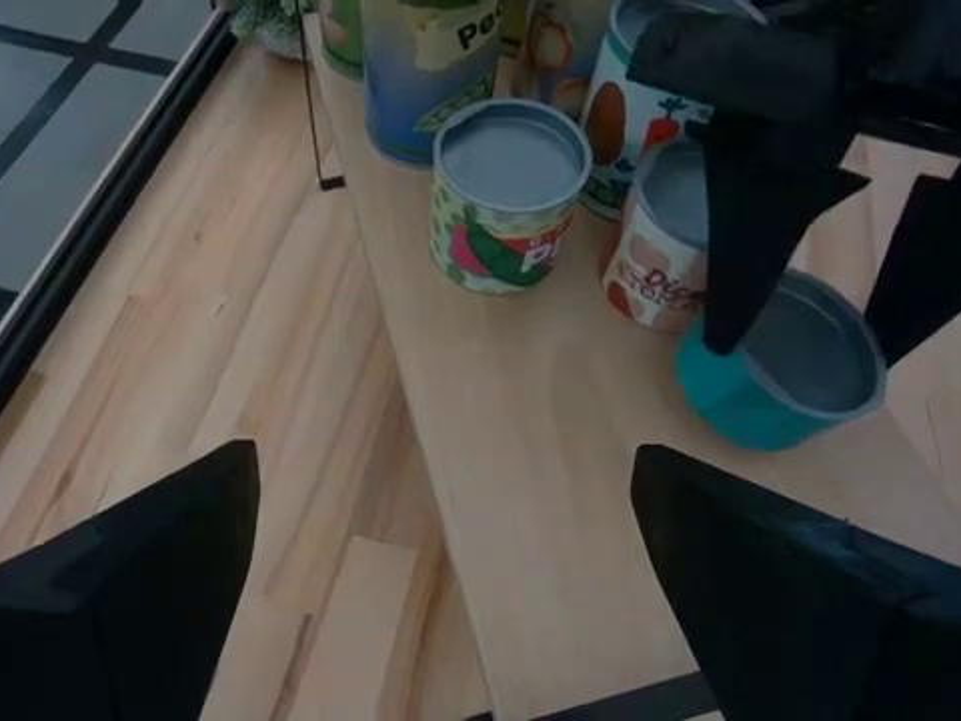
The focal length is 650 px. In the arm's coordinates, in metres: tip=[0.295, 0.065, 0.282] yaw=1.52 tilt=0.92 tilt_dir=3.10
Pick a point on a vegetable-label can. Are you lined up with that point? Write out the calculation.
Vegetable-label can: at (633, 113)
Going straight down, the gripper lands at: (428, 689)
Gap right in the image ≈ 0.084 m
Gap up in the image ≈ 0.186 m
Image right, in the arm's axes = (cos(yaw), sin(yaw)) = (cos(1.52), sin(1.52)) = (0.051, 0.999)
Image up, in the arm's axes = (-sin(yaw), cos(yaw)) = (-0.999, 0.051)
Move = gap right * image right + gap up * image up = 0.084 * (0.051, 0.999) + 0.186 * (-0.999, 0.051) = (-0.182, 0.093) m
New position = tip + move = (0.295, 0.065) + (-0.182, 0.093) = (0.113, 0.158) m
Length of the move = sqrt((-0.182)^2 + 0.093^2) = 0.204 m
Lined up (within 0.02 m)? 0.204 >= 0.02, so no
